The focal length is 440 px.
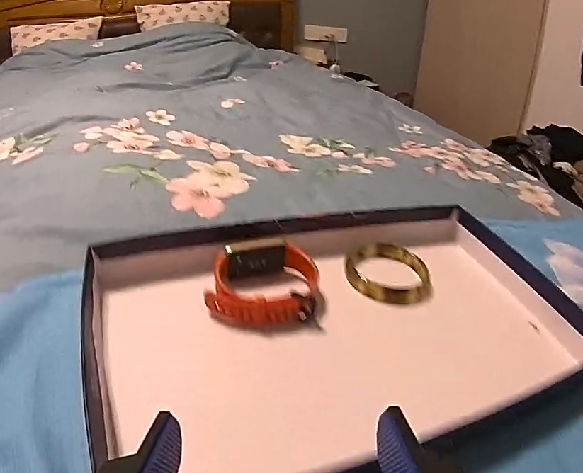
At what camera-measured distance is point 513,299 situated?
0.301 meters

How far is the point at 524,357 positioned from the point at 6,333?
32.4 cm

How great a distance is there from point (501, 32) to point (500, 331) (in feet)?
7.013

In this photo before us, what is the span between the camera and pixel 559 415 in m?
0.204

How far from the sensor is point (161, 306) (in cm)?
25.8

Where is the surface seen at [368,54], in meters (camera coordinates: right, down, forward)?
(0.454, -1.094, 2.409)

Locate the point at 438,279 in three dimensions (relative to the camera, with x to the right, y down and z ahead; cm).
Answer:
(10.9, 3.0, 31.2)

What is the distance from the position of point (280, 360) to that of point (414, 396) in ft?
0.246

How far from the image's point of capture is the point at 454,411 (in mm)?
206

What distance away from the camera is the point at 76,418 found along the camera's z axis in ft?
0.587

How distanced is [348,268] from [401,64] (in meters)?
2.543

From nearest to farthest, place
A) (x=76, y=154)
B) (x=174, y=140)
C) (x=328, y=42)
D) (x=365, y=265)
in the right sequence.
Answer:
(x=365, y=265)
(x=76, y=154)
(x=174, y=140)
(x=328, y=42)

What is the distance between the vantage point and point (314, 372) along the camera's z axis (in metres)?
0.223

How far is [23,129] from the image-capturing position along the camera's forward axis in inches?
28.73

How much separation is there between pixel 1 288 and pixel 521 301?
0.462m

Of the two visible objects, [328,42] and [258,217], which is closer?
[258,217]

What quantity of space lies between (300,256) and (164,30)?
1.792m

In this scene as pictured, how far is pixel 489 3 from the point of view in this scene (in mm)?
1864

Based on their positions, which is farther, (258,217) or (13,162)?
(13,162)

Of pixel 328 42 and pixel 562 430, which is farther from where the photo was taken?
pixel 328 42

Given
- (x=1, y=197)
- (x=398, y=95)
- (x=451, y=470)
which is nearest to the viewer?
(x=451, y=470)

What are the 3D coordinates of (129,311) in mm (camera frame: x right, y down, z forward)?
(-99, 44, 251)

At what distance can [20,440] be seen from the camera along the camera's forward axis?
6.34 inches
